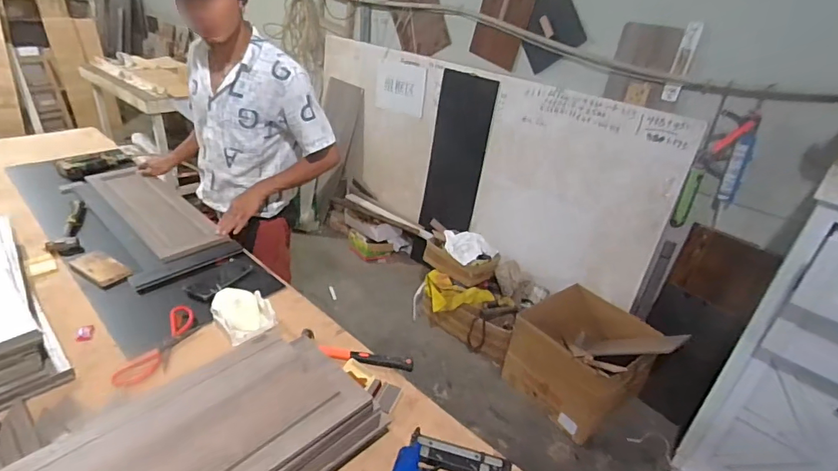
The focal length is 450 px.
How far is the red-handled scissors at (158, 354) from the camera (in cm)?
98.5
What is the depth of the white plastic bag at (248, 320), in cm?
105.9
